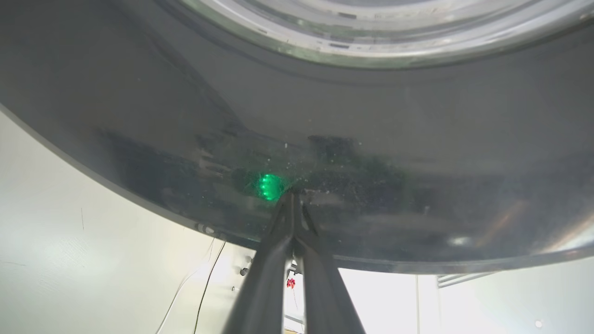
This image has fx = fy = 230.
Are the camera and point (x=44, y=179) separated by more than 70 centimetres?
No.
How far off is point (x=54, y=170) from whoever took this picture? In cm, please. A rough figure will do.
Approx. 37 centimetres.
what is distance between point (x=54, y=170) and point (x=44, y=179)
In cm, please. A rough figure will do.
Approx. 2 centimetres.
